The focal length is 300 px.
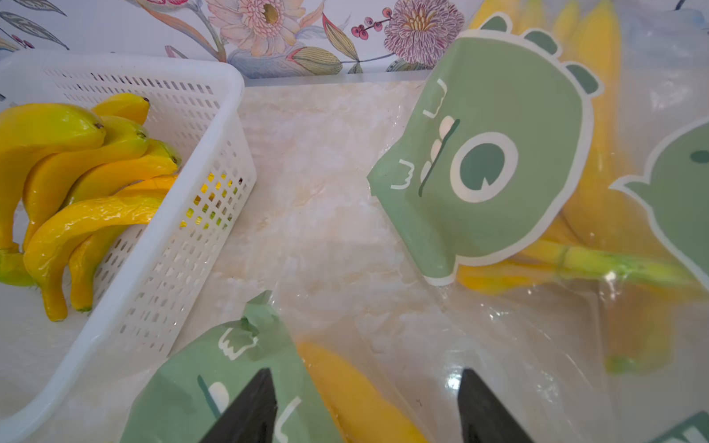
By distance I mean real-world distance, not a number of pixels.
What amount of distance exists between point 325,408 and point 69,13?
22.36 inches

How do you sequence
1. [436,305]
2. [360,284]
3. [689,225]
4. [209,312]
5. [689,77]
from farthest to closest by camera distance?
1. [209,312]
2. [360,284]
3. [436,305]
4. [689,77]
5. [689,225]

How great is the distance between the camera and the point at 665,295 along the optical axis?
0.12 m

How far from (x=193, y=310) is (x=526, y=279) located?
0.917ft

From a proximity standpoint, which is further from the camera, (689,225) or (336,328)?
(336,328)

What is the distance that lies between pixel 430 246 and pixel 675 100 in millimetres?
156

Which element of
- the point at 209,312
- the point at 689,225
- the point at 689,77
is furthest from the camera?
the point at 209,312

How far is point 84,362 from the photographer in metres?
0.17

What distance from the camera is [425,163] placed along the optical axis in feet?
0.76

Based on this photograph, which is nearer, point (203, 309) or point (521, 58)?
point (521, 58)

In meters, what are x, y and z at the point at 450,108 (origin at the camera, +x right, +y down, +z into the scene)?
(0.069, -0.075, 0.209)

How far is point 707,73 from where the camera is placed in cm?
15.3

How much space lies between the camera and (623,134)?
14.4cm

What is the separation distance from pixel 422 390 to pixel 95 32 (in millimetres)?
588

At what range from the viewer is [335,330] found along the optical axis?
0.25 metres

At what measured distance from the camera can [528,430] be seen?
18.9 cm

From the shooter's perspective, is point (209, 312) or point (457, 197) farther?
point (209, 312)

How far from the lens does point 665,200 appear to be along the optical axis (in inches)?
5.06

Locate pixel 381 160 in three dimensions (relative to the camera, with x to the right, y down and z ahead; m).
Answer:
(0.025, -0.051, 0.266)

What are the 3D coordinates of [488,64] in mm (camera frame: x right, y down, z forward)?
(88, -95, 188)

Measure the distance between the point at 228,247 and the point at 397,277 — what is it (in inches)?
6.79

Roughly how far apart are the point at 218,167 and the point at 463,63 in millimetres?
204

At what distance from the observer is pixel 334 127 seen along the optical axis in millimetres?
344
